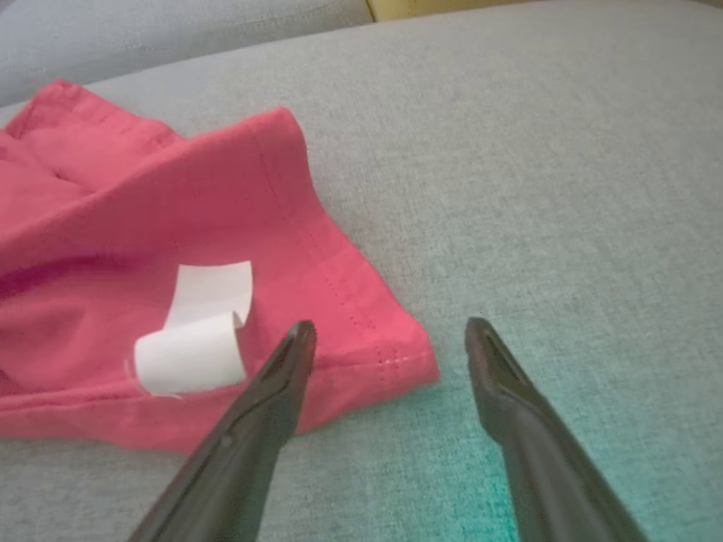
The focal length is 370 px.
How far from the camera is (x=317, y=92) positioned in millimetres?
228

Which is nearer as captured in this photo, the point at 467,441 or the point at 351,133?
the point at 467,441

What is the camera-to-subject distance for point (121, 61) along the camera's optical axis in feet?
1.491

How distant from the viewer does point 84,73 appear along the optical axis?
0.454m

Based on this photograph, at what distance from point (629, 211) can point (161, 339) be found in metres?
0.176

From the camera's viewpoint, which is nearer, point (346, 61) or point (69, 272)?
point (69, 272)

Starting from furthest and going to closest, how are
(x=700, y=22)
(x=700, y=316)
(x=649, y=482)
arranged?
(x=700, y=22) > (x=700, y=316) > (x=649, y=482)

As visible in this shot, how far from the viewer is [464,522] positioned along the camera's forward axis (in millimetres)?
97

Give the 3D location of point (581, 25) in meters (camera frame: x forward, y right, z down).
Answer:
(0.258, 0.153, -0.172)

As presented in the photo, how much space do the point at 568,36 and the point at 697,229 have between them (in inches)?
6.94

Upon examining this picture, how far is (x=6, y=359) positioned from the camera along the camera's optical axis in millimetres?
117

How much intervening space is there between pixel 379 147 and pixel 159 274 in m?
0.114

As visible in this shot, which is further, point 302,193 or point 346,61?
point 346,61

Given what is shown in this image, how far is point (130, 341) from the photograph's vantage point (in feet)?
0.381

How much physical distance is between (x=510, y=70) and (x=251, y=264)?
0.191m

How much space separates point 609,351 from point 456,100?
6.04 inches

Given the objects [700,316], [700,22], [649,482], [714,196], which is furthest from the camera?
[700,22]

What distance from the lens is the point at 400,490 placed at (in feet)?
0.338

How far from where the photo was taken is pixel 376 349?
11.2cm

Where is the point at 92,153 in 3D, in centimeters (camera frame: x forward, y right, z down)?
(20.5, -14.1, -6.2)

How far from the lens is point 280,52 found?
0.283 m

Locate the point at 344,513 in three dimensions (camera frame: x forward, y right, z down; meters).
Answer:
(0.102, -0.005, 0.070)

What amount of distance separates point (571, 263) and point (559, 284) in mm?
11
